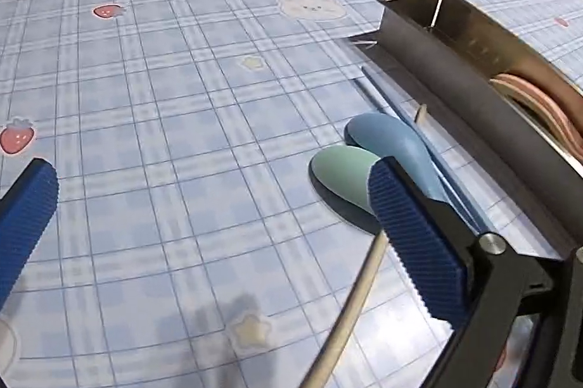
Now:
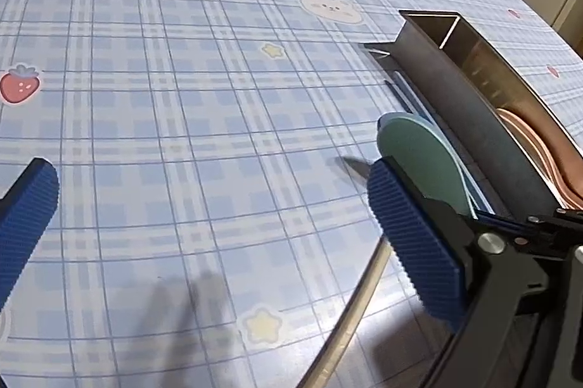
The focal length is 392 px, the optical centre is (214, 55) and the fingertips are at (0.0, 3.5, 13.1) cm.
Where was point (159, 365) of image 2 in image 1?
[153, 374]
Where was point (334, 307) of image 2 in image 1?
[326, 307]
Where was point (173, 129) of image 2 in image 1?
[157, 155]
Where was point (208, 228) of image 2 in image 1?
[193, 243]
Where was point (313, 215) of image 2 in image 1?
[300, 218]
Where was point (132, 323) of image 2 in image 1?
[126, 338]
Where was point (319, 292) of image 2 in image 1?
[308, 294]
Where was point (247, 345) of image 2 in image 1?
[237, 351]
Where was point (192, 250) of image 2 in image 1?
[179, 266]
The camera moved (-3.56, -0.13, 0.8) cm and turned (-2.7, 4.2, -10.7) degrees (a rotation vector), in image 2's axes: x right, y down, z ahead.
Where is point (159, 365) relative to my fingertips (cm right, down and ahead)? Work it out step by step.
Match in image 1: (153, 374)
Lens distortion: too large to triangulate
Depth ≈ 11.2 cm
Right of the camera ≈ -2.1 cm
Down from the camera ≈ 11.7 cm
Offset = (right, down, depth) - fingertips = (-2.1, 11.7, 11.2) - (0.0, 3.5, 13.1) = (-2.1, 8.2, -1.9) cm
Between the fingers? no
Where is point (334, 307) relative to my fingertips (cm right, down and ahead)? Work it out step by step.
Match in image 1: (326, 307)
Lens distortion: too large to triangulate
Depth ≈ 14.2 cm
Right of the camera ≈ 5.4 cm
Down from the camera ≈ 11.3 cm
Offset = (right, down, depth) - fingertips = (5.4, 11.3, 14.2) - (0.0, 3.5, 13.1) = (5.4, 7.8, 1.1) cm
Between the fingers? no
